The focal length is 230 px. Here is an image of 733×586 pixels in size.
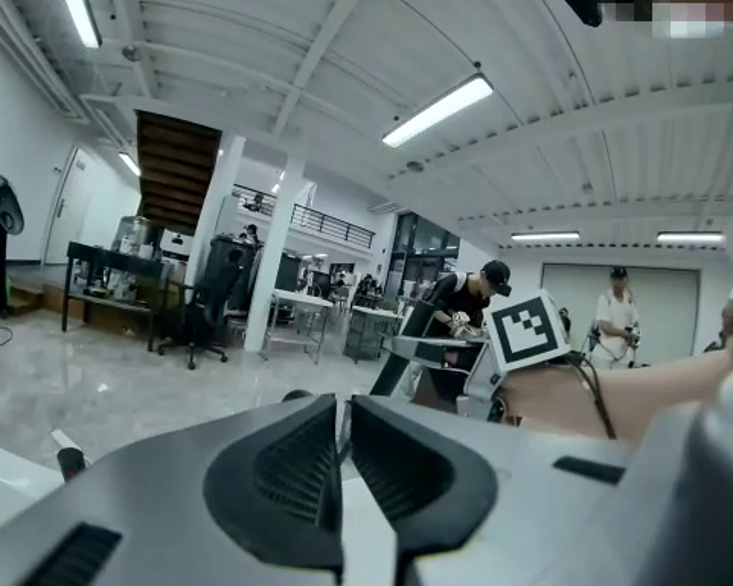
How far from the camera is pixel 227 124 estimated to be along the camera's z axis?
2.129 m

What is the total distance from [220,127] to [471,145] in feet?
10.244

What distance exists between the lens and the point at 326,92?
1.897 metres

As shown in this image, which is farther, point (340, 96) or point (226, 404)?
point (340, 96)

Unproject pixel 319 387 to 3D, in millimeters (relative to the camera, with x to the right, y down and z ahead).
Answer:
(-465, 967, 2222)

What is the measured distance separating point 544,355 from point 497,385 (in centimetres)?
5.4

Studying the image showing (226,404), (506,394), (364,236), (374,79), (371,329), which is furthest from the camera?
(364,236)

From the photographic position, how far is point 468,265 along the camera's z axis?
4.661m

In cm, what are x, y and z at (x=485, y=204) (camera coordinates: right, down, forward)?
(210.3, -151.6, 370.1)

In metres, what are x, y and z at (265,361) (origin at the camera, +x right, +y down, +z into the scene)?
(-1.148, 0.809, 2.458)

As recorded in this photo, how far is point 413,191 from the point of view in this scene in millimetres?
3816

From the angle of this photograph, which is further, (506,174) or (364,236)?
(364,236)

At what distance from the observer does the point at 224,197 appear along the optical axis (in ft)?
11.780

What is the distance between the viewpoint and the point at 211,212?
2608 mm

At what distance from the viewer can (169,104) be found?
1.653 meters

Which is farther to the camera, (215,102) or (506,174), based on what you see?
(506,174)

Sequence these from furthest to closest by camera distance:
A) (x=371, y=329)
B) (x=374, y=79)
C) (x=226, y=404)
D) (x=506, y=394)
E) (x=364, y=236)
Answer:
(x=364, y=236)
(x=371, y=329)
(x=374, y=79)
(x=226, y=404)
(x=506, y=394)

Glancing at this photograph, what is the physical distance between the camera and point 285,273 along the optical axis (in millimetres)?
3264

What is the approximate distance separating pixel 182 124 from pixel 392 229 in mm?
4608

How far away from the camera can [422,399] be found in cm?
137.6

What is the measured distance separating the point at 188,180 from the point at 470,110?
4.135 meters

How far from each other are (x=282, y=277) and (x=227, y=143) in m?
2.080

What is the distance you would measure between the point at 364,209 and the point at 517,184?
366.9 centimetres
